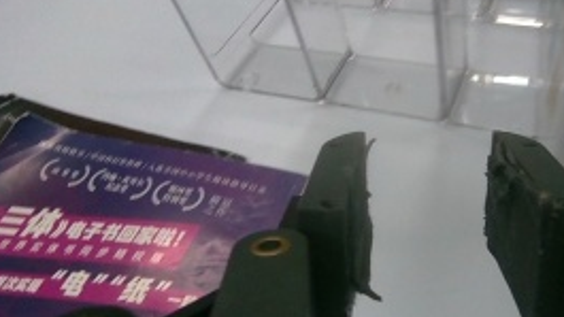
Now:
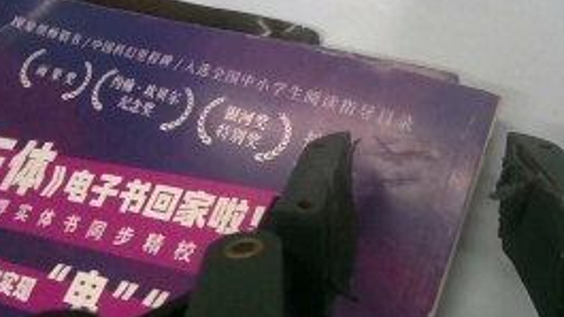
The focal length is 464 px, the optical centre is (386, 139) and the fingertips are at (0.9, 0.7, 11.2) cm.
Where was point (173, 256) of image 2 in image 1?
[131, 259]
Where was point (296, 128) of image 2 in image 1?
[207, 194]
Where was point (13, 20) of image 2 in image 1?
[40, 142]
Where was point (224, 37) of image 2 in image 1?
[173, 152]
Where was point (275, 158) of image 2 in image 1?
[193, 209]
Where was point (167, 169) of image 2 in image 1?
[132, 218]
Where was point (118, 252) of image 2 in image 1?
[99, 261]
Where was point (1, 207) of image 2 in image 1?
[20, 245]
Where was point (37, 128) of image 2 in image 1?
[49, 202]
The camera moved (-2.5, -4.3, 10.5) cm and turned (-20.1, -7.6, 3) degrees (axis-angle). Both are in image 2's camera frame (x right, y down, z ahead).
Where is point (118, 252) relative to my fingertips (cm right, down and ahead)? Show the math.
Match in image 1: (99, 261)
Lens distortion: small
Corrected for the turn = (99, 261) rotated by (20.1, 7.6, -3) degrees = (188, 105)
Parallax in y = 105 - 252 = -147 px
Pixels from centre = 105 - 139 = -34 px
Depth = (focal length × move down - pixels from centre × move ahead) / parallax = (464 × (-4.3) - (-34) × 10.5) / (-147) = (-1995.2 - (-357)) / (-147) = -1638.2 / (-147) = 11.1 cm
Right of the camera = (x - centre x) × depth / focal length = (118 - 386) × 11.1 / 464 = -6.4 cm
Down from the camera = (y - centre y) × depth / focal length = (252 - 139) × 11.1 / 464 = 2.7 cm
From the fingertips = (right, down, depth) - fingertips = (-6.4, 2.7, 11.1) - (0.9, 0.7, 11.2) = (-7.3, 2.0, -0.1) cm
If I closed now, would that point be between the fingertips? no
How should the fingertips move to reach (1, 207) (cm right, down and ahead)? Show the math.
Match in image 1: (20, 245)
Lens distortion: small
Corrected for the turn = (20, 245) rotated by (20.1, 7.6, -3) degrees = (119, 94)
Parallax in x = 119 - 1 = 118 px
Pixels from centre = 119 - 386 = -267 px
Depth = (focal length × move right - pixels from centre × move ahead) / parallax = (464 × (-2.5) - (-267) × 10.5) / 118 = (-1160 - (-2803.5)) / 118 = 1643.5 / 118 = 13.9 cm
Right of the camera ≈ -11.7 cm
Down from the camera ≈ 2.1 cm
From the fingertips = (right, down, depth) - fingertips = (-11.7, 2.1, 13.9) - (0.9, 0.7, 11.2) = (-12.6, 1.4, 2.7) cm
If I closed now, would that point be between the fingertips? no
